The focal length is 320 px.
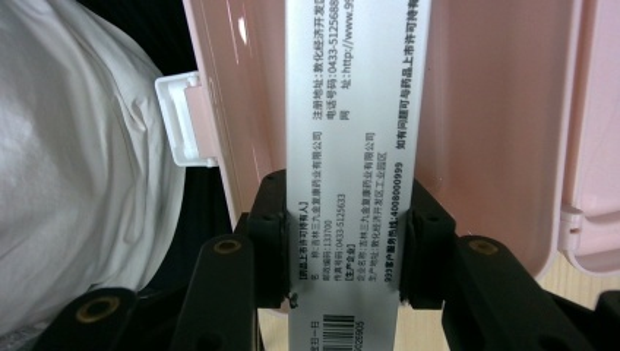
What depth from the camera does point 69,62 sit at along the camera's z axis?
0.268 m

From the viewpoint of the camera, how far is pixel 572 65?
0.439 feet

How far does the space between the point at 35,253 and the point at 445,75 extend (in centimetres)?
35.1

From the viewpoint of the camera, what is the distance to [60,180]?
25.3cm

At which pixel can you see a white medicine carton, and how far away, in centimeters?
(358, 110), 6.8 centimeters

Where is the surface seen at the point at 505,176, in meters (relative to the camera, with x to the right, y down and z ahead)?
(0.115, 0.000, 0.185)

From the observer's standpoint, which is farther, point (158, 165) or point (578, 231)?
point (158, 165)

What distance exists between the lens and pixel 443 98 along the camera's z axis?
254 millimetres

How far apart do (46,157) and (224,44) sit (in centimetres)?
18.7

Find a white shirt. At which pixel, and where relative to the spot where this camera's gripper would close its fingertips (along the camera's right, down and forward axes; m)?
[73,146], offset (-0.206, -0.033, 0.152)

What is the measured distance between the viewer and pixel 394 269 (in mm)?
81

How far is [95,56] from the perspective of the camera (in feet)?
0.921

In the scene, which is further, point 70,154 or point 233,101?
point 70,154

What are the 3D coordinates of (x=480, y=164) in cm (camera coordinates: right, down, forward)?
(11.6, -0.8, 21.3)

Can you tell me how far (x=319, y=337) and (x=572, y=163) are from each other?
14.7cm

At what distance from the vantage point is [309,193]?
76 mm

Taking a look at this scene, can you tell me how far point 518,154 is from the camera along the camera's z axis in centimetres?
17.2

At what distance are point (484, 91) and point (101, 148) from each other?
310 mm

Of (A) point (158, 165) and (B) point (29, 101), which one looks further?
(A) point (158, 165)
